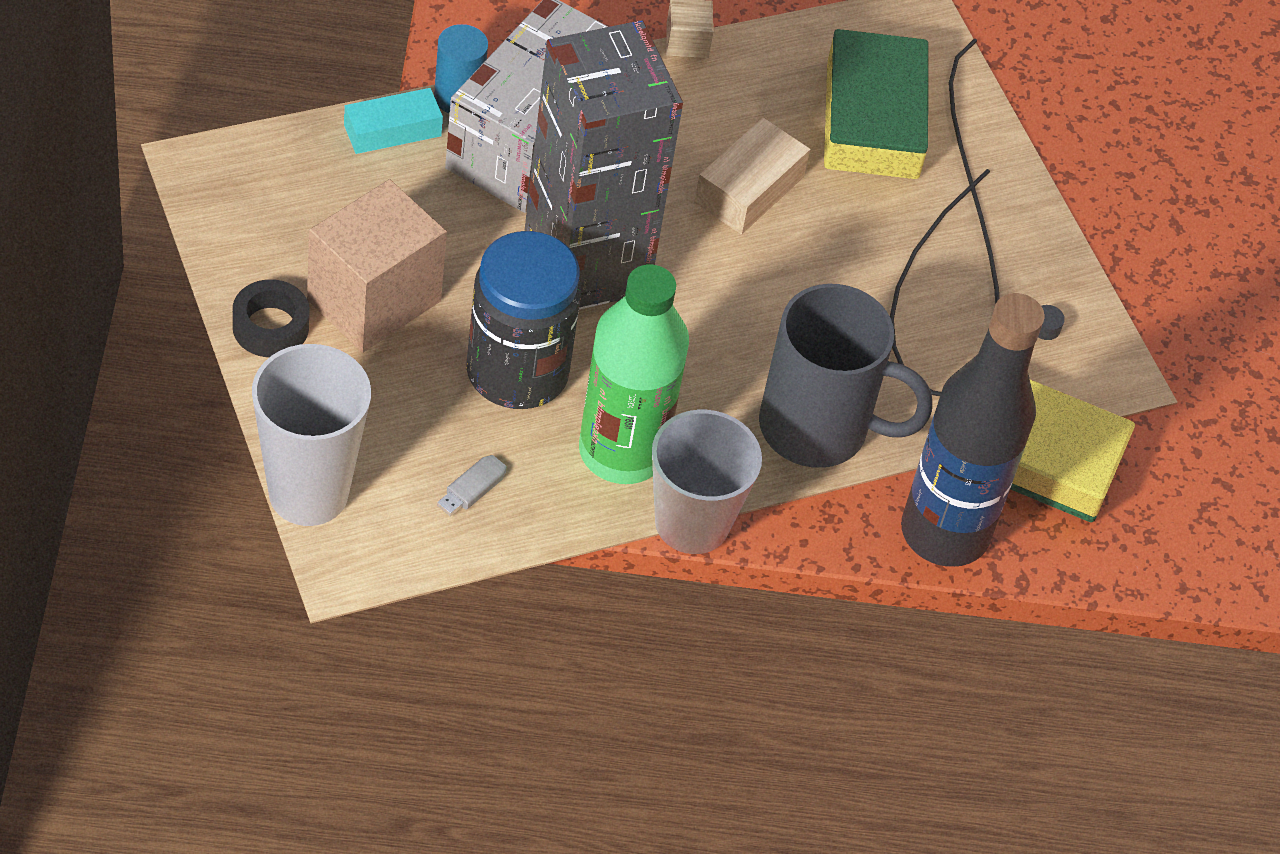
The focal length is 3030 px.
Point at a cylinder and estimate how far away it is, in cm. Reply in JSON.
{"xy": [457, 60], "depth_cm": 209.2}
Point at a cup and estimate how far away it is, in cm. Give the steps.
Position in the image: (701, 478)
Edge pixels: (707, 410), (707, 552)
Apparent size = 552 - 410 = 142 px
Physical size ≈ 9.2 cm
Distance from the camera = focal length · physical size / apparent size = 3030 · 9.2 / 142 = 196.3 cm
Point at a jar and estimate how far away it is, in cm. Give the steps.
Position in the image: (523, 320)
Edge pixels: (471, 314), (576, 325)
Apparent size = √((576 - 471)² + (325 - 314)²) = 106 px
Physical size ≈ 6.8 cm
Distance from the camera = focal length · physical size / apparent size = 3030 · 6.8 / 106 = 194.4 cm
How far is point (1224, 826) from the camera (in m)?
2.71
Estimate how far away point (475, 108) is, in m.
2.04
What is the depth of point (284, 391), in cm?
189.0
